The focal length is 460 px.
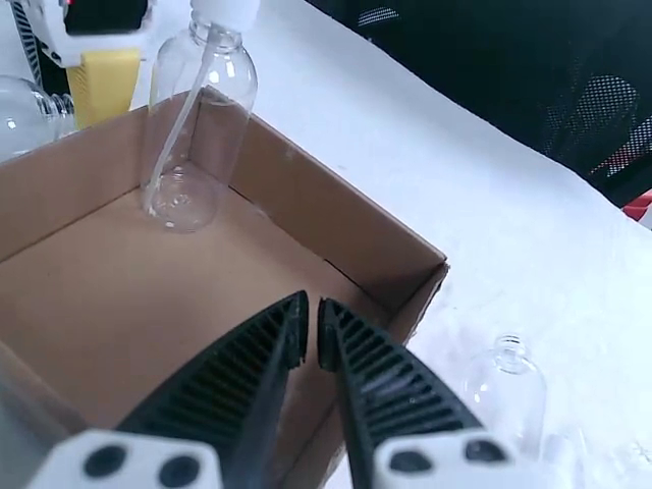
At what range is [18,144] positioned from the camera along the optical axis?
0.783 ft

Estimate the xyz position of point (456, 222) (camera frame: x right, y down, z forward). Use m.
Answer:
(0.090, -0.017, 0.340)

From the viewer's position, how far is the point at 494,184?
1.287 feet

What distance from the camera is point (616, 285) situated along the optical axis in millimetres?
363

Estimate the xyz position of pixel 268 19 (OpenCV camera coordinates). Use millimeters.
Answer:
(-63, -212, 434)

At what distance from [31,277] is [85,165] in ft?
0.178

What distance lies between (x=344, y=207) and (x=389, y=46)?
39.9cm

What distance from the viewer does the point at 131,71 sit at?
210mm

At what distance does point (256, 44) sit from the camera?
1.305 ft

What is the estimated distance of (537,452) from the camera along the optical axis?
23.7 cm

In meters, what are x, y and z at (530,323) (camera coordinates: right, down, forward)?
(0.126, 0.051, 0.299)

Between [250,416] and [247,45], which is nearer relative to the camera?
[250,416]

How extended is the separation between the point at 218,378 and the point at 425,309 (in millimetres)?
120

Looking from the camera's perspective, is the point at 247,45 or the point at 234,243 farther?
the point at 247,45

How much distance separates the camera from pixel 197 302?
0.725 feet

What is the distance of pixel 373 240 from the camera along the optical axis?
0.770ft

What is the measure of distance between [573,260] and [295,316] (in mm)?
307

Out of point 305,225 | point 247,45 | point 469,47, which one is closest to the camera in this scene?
point 305,225

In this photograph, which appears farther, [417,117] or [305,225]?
[417,117]

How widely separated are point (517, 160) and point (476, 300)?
0.198 metres

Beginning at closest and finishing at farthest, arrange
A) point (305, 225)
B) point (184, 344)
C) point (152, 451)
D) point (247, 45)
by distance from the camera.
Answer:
point (152, 451)
point (184, 344)
point (305, 225)
point (247, 45)

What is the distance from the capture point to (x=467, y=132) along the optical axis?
43.5 cm
